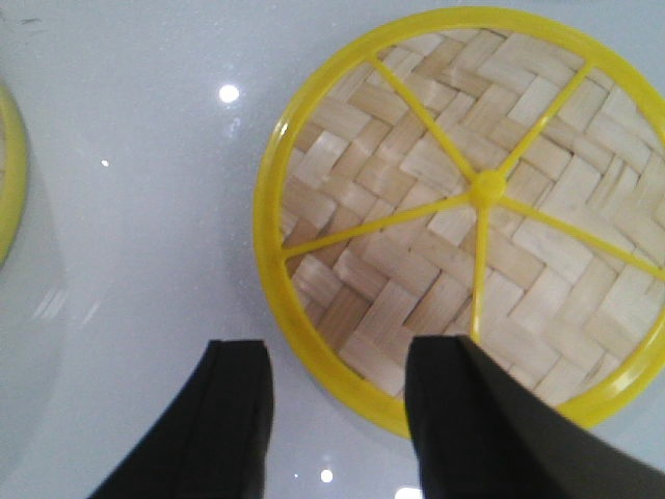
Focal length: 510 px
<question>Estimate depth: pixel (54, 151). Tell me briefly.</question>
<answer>The photo places pixel (54, 151) at a depth of 29.0 centimetres.</answer>
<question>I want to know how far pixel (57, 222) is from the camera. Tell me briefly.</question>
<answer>The photo places pixel (57, 222) at a depth of 28.1 centimetres.</answer>
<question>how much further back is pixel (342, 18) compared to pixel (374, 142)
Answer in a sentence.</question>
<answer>With pixel (374, 142) set to zero depth, pixel (342, 18) sits at 5.3 centimetres.</answer>
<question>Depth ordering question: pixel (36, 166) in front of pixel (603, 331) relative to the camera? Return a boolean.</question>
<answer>False</answer>
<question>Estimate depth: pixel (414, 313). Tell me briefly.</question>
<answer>Pixel (414, 313) appears at a camera distance of 23.0 centimetres.</answer>
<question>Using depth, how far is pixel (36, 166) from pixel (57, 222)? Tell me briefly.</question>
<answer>The estimated distance from pixel (57, 222) to pixel (36, 166) is 3.6 centimetres.</answer>
